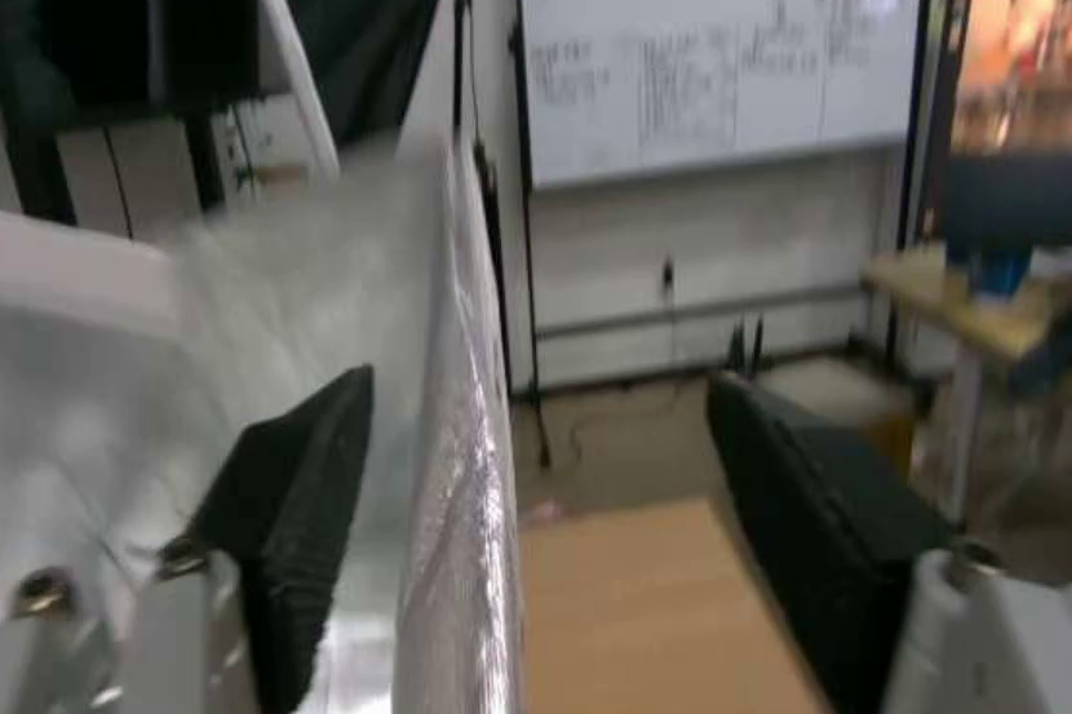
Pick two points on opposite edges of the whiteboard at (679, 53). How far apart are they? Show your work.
True span ≈ 150.1 cm
Endpoints: (525, 53), (913, 53)
Apparent span = 913 - 525 = 388 px
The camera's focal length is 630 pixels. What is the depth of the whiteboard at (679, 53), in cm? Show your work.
Depth = focal length · true span / apparent span = 630 · 150.1 / 388 = 243.7 cm
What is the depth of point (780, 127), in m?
2.427
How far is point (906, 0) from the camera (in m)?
2.327
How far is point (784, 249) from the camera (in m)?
2.864
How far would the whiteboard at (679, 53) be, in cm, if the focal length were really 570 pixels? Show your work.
Depth = focal length · true span / apparent span = 570 · 150.1 / 388 = 220.5 cm
